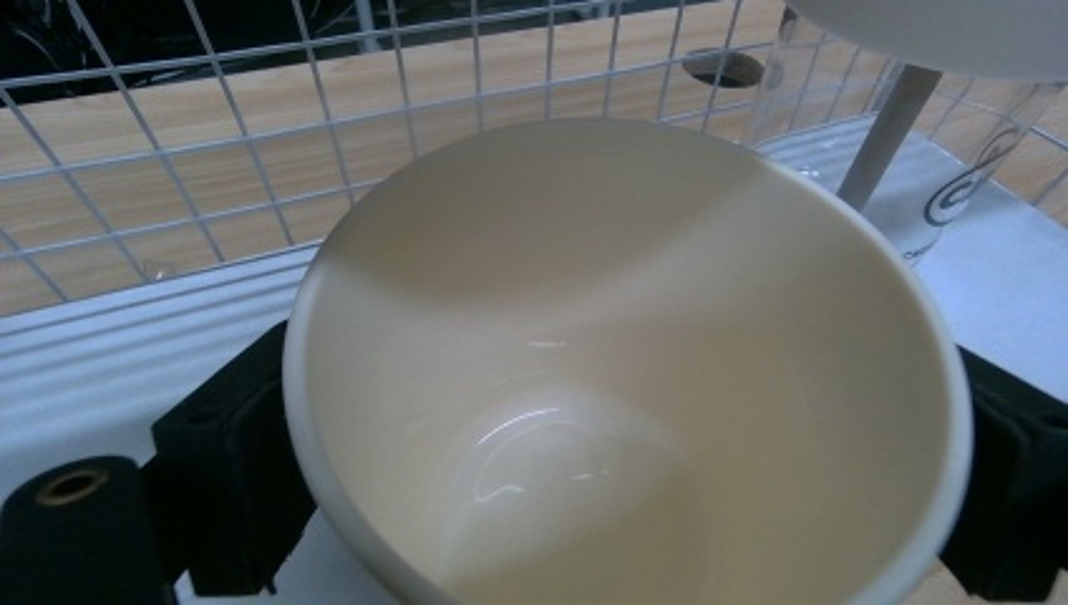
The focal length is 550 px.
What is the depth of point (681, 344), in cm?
10.9
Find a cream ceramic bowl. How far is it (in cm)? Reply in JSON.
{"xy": [630, 366], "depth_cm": 11.8}
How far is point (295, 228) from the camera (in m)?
0.228
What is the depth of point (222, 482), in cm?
6.4
